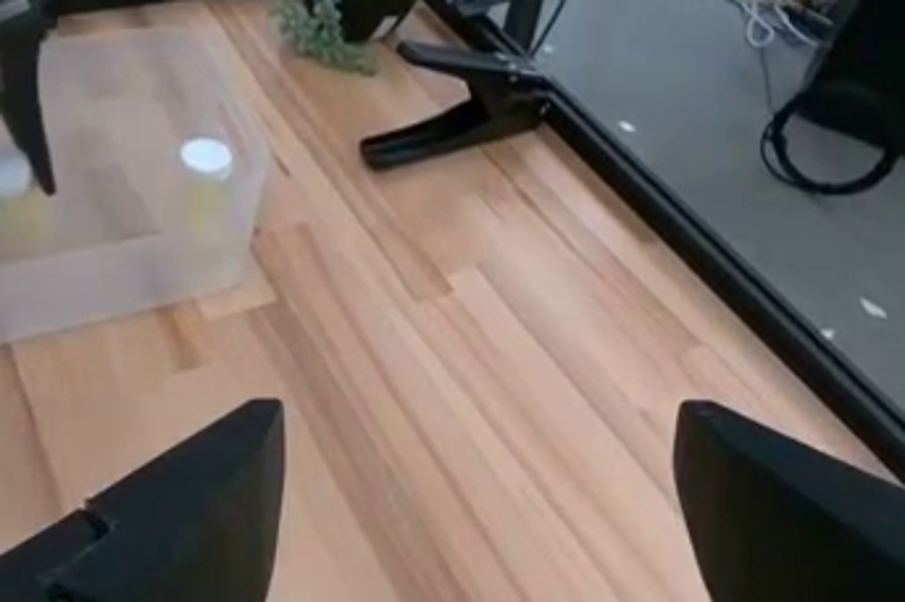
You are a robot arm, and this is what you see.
> Compared with the jaws, is the white cap seen at x=209, y=159 on the left or the right? Tell me briefly.
My answer: left.
> Guess how far the white cap seen at x=209, y=159 is from the lens. Tell me briefly.
Depth: 43.5 cm.
